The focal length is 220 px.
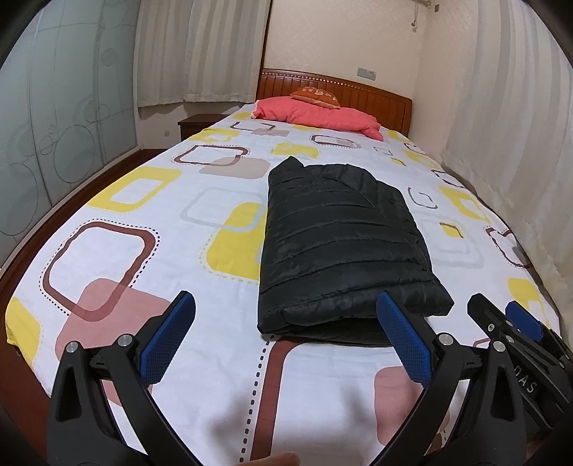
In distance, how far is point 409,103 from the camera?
4.820ft

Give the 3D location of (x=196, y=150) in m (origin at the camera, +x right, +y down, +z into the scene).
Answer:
(-0.334, -0.311, 0.743)

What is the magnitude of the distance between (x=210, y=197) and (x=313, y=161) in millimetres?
412

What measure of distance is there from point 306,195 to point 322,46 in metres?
1.79

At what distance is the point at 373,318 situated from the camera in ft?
0.81

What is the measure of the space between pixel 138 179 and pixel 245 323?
53.9cm

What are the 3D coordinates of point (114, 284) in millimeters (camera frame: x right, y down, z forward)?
(-266, 79, 264)

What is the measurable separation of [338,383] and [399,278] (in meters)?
0.14

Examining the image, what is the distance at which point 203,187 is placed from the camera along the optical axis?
20.51 inches

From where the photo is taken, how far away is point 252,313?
281 mm

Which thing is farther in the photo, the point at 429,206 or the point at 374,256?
the point at 429,206

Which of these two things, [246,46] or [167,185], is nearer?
[167,185]

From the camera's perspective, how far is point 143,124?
5.987 feet

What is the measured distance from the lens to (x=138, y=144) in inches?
76.73

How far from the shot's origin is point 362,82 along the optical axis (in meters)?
1.49

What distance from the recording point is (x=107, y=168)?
1.60m

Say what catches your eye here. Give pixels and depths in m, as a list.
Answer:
- black quilted puffer jacket (340, 244): 0.272 m
- orange cushion (315, 95): 1.311 m
- bed sheet (143, 251): 0.331 m
- folded pink quilt (319, 117): 1.276 m
- wooden headboard (376, 93): 1.488 m

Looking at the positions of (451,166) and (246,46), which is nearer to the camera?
(451,166)
